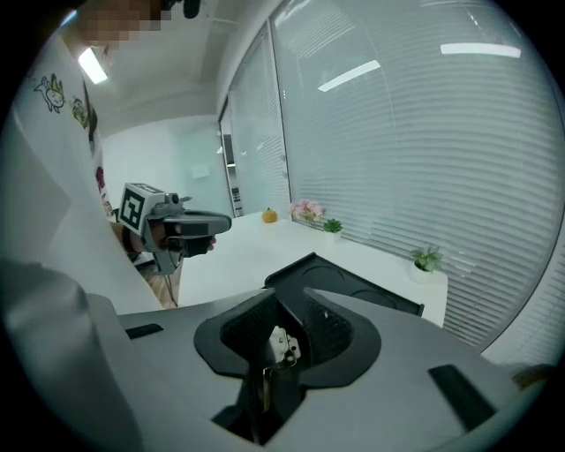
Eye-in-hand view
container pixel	(372, 296)
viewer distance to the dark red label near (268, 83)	not in this picture
